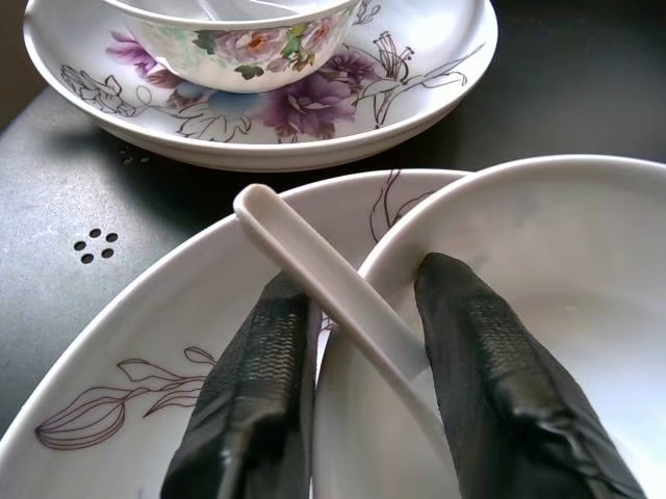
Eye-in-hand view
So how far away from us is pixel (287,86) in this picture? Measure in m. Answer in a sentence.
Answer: Seen from the camera, pixel (287,86) lies at a depth of 0.207 meters.
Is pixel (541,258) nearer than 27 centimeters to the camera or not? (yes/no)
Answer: Yes.
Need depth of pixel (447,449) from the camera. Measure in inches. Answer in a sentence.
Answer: The estimated depth of pixel (447,449) from the camera is 3.3 inches.
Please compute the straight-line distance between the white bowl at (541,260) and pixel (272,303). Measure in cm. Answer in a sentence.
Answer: The white bowl at (541,260) and pixel (272,303) sit about 8.4 centimeters from each other.
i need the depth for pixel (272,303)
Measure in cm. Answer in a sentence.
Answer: Looking through the camera, pixel (272,303) is about 7.7 centimeters away.
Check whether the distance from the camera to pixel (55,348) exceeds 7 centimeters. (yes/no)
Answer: Yes.
